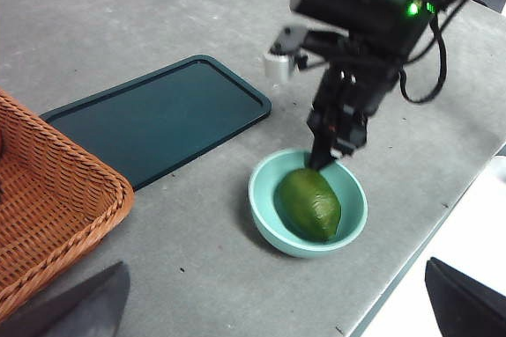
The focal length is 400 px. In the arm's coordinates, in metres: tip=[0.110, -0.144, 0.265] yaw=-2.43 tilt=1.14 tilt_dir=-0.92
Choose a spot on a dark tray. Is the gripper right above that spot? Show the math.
Dark tray: pixel (155, 121)
Spot straight below the gripper: below the image
Error right in the image ≈ -0.135 m
Error up in the image ≈ 0.346 m
Image right, in the arm's axes = (cos(yaw), sin(yaw)) = (cos(-2.43), sin(-2.43)) = (-0.757, -0.653)
Image up, in the arm's axes = (-sin(yaw), cos(yaw)) = (0.653, -0.757)
Move = error right × image right + error up × image up = -0.135 × (-0.757, -0.653) + 0.346 × (0.653, -0.757) = (0.328, -0.174) m
New position = tip + move = (0.110, -0.144) + (0.328, -0.174) = (0.438, -0.318) m
Distance to move = √(0.328² + (-0.174)²) = 0.371 m
Lined up (within 0.02 m)? 0.371 ≥ 0.02, so no
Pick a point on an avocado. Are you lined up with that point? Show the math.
Avocado: pixel (308, 204)
Spot straight below the gripper: below the image
Error right in the image ≈ 0.052 m
Error up in the image ≈ 0.202 m
Image right, in the arm's axes = (cos(yaw), sin(yaw)) = (cos(-2.43), sin(-2.43)) = (-0.757, -0.653)
Image up, in the arm's axes = (-sin(yaw), cos(yaw)) = (0.653, -0.757)
Move = error right × image right + error up × image up = 0.052 × (-0.757, -0.653) + 0.202 × (0.653, -0.757) = (0.093, -0.187) m
New position = tip + move = (0.110, -0.144) + (0.093, -0.187) = (0.203, -0.331) m
Distance to move = √(0.093² + (-0.187)²) = 0.209 m
Lined up (within 0.02 m)? 0.209 ≥ 0.02, so no
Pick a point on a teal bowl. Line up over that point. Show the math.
Teal bowl: pixel (271, 170)
Spot straight below the gripper: below the image
Error right in the image ≈ 0.013 m
Error up in the image ≈ 0.249 m
Image right, in the arm's axes = (cos(yaw), sin(yaw)) = (cos(-2.43), sin(-2.43)) = (-0.757, -0.653)
Image up, in the arm's axes = (-sin(yaw), cos(yaw)) = (0.653, -0.757)
Move = error right × image right + error up × image up = 0.013 × (-0.757, -0.653) + 0.249 × (0.653, -0.757) = (0.153, -0.197) m
New position = tip + move = (0.110, -0.144) + (0.153, -0.197) = (0.263, -0.341) m
Distance to move = √(0.153² + (-0.197)²) = 0.249 m
Lined up before the move (within 0.02 m)? 0.249 ≥ 0.02, so no
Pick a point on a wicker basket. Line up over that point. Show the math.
Wicker basket: pixel (63, 200)
Spot straight below the gripper: below the image
Error right in the image ≈ -0.200 m
Error up in the image ≈ 0.211 m
Image right, in the arm's axes = (cos(yaw), sin(yaw)) = (cos(-2.43), sin(-2.43)) = (-0.757, -0.653)
Image up, in the arm's axes = (-sin(yaw), cos(yaw)) = (0.653, -0.757)
Move = error right × image right + error up × image up = -0.200 × (-0.757, -0.653) + 0.211 × (0.653, -0.757) = (0.289, -0.029) m
New position = tip + move = (0.110, -0.144) + (0.289, -0.029) = (0.399, -0.173) m
Distance to move = √(0.289² + (-0.029)²) = 0.290 m
Lined up before the move (within 0.02 m)? 0.290 ≥ 0.02, so no
